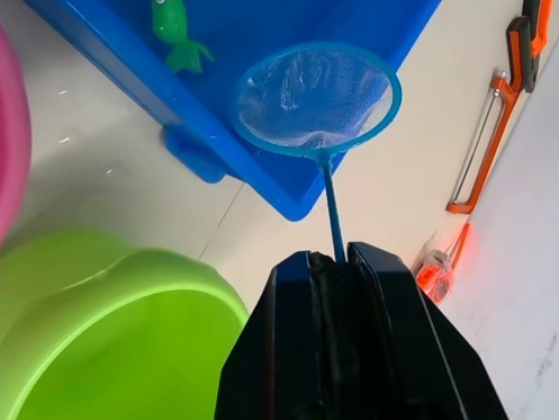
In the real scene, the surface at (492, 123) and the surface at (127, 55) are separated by 49 centimetres, point to point.
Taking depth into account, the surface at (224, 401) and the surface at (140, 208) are 19 centimetres apart.
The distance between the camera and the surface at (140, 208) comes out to 24 centimetres.
